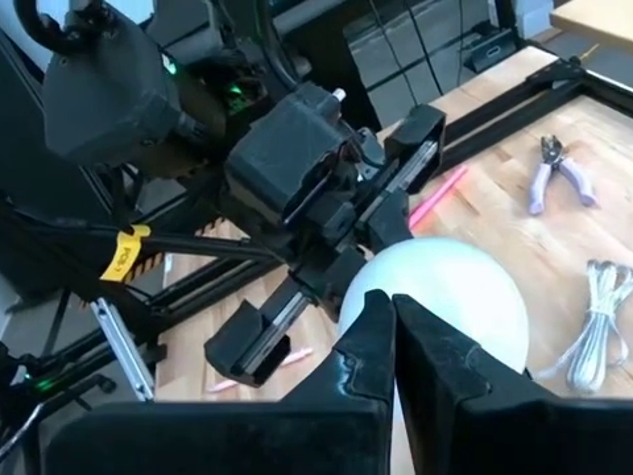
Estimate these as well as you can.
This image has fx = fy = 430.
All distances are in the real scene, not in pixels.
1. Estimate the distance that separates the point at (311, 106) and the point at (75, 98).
9.2 cm
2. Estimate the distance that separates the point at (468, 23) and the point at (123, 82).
179.4 cm
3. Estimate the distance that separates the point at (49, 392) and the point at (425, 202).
58.7 cm
